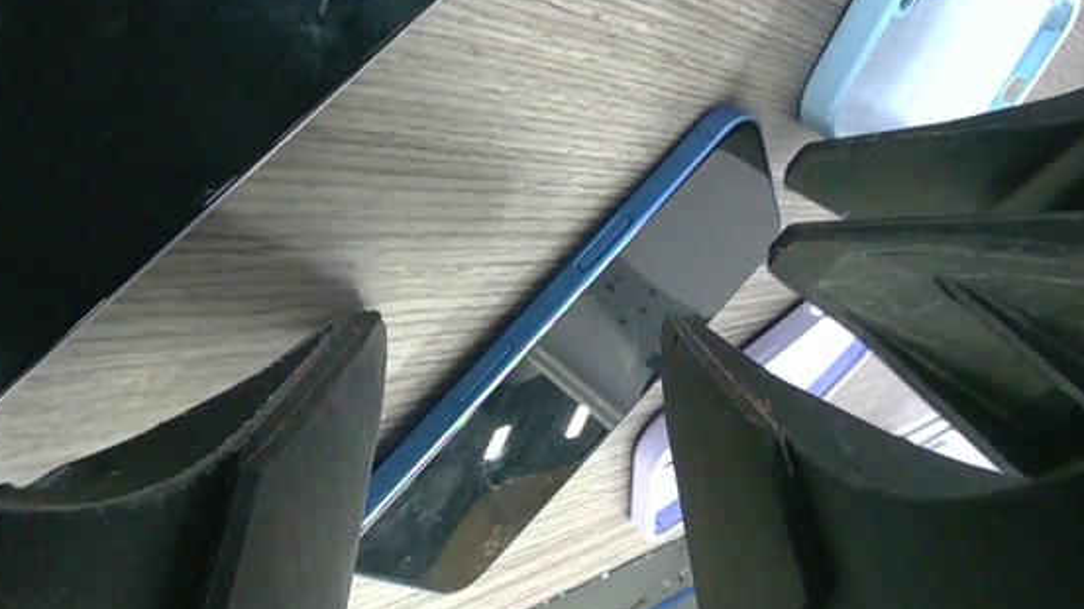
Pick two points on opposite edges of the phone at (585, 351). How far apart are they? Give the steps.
Actual size ≈ 15.0 cm
Opposite edges: (378, 575), (764, 159)
Apparent size = sqrt((764 - 378)^2 + (575 - 159)^2) = 567 px
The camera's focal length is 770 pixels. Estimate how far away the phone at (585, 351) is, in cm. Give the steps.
Depth = focal length * actual size / apparent size = 770 * 15.0 / 567 = 20.4 cm
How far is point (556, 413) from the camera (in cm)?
20.9
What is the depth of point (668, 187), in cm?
18.8
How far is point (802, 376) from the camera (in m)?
0.334
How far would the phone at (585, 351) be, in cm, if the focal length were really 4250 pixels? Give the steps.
Depth = focal length * actual size / apparent size = 4250 * 15.0 / 567 = 112.4 cm
